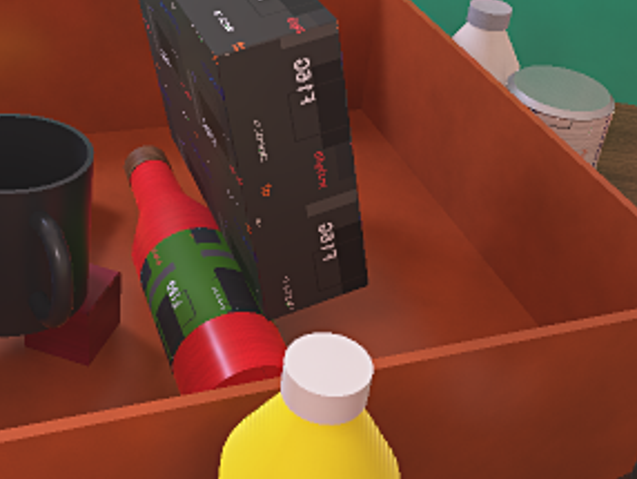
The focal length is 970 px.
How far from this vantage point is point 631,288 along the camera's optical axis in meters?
0.54

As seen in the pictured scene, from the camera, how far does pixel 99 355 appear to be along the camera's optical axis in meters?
0.56

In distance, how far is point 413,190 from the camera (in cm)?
73.4

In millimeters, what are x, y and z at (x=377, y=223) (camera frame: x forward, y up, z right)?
(693, 11, 42)

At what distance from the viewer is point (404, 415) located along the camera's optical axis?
431mm

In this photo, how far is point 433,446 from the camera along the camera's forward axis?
453 mm

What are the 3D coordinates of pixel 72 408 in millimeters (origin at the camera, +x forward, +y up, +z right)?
(523, -89, -130)

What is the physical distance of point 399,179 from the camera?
74.4 centimetres

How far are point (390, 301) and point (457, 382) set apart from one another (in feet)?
0.64

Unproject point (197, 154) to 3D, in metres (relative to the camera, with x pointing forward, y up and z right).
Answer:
(0.562, 0.049, -0.070)

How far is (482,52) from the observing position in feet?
2.25

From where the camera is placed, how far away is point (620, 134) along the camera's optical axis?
852mm

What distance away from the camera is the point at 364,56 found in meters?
0.79
